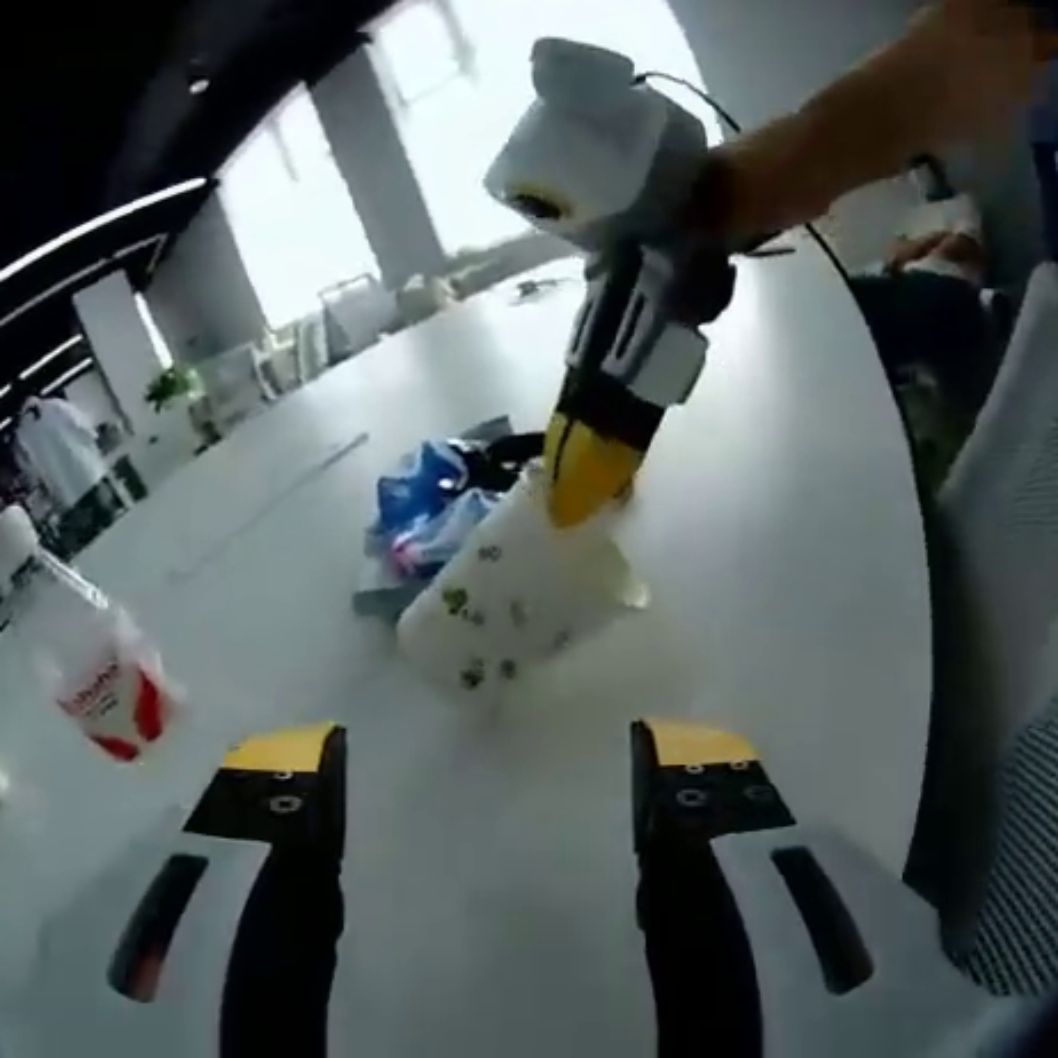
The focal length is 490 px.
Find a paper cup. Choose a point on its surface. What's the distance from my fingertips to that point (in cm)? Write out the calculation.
Where the fingertips would meet: at (466, 710), depth: about 12.4 cm
Paper cup: at (530, 587), depth: about 15.8 cm
Forward = object depth - fingertip depth = 15.8 - 12.4 = 3.4 cm
Right of the fingertips: about 2.0 cm
Down from the fingertips: about -2.9 cm
Distance = sqrt(forward^2 + right^2 + down^2) = sqrt(3.4^2 + 2.0^2 + (-2.9)^2) = 4.9 cm
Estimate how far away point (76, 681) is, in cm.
13.4
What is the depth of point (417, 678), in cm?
23.9
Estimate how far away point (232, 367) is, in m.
2.910
